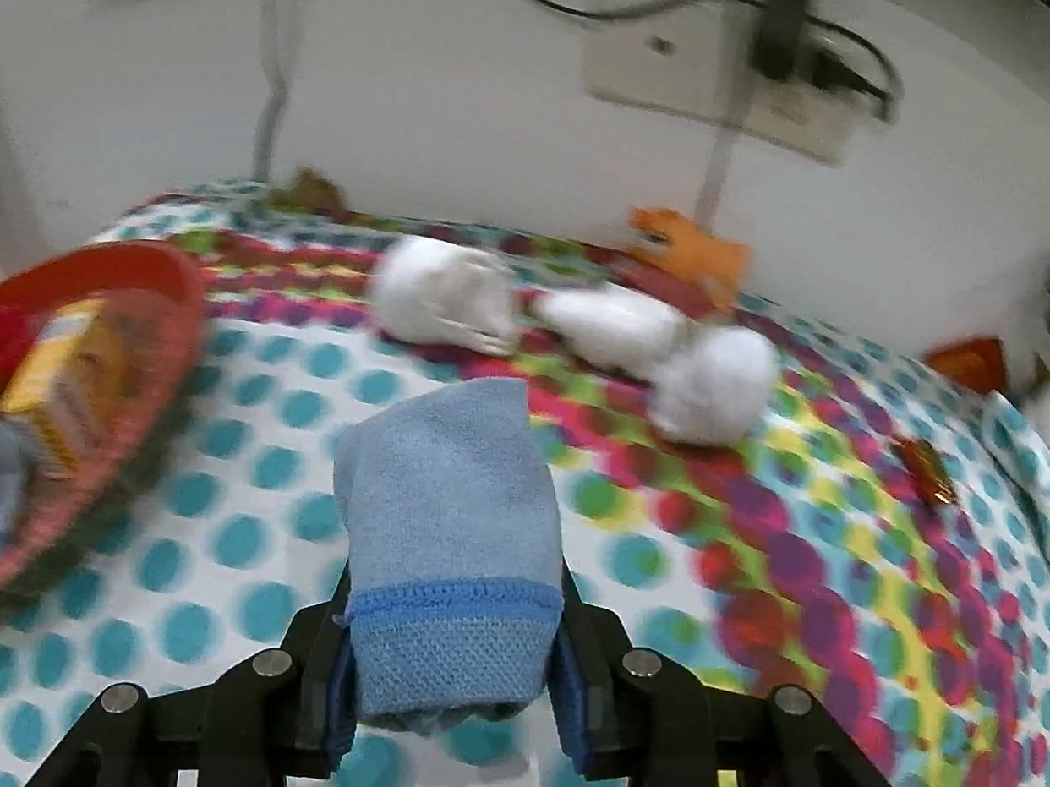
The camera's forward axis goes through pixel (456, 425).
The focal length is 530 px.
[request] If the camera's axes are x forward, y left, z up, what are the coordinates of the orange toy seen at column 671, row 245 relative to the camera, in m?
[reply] 0.296, -0.135, 0.122
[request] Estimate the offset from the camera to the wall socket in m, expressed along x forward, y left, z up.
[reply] 0.230, -0.129, 0.221
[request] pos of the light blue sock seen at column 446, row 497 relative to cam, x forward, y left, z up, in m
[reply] 0.099, 0.002, -0.011
